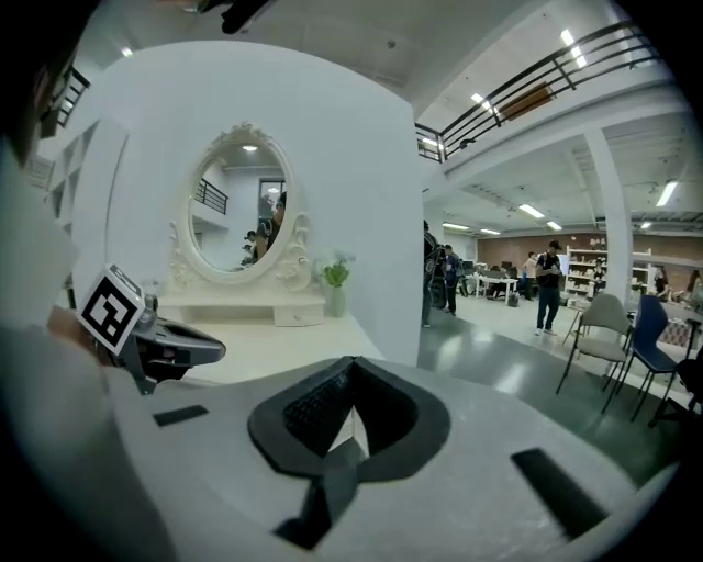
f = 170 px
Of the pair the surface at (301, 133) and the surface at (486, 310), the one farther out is the surface at (486, 310).
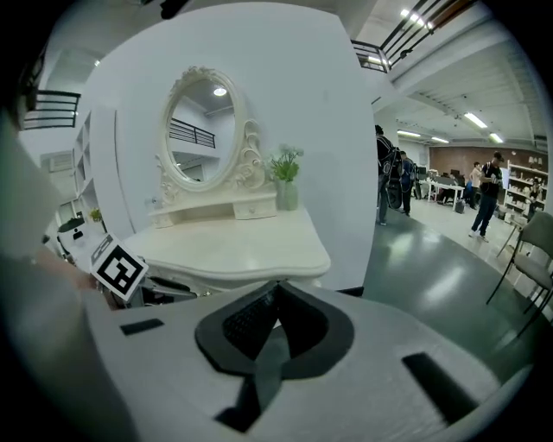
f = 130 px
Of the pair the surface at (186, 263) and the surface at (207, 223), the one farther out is the surface at (207, 223).
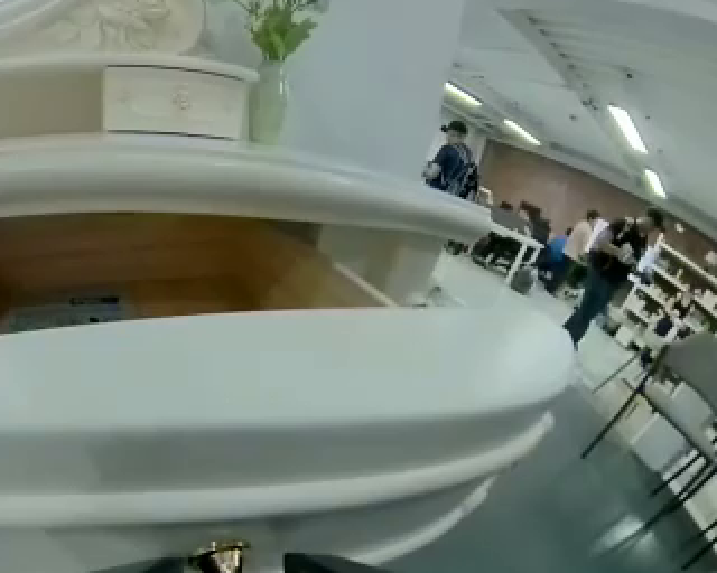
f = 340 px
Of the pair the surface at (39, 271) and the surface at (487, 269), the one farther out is the surface at (487, 269).
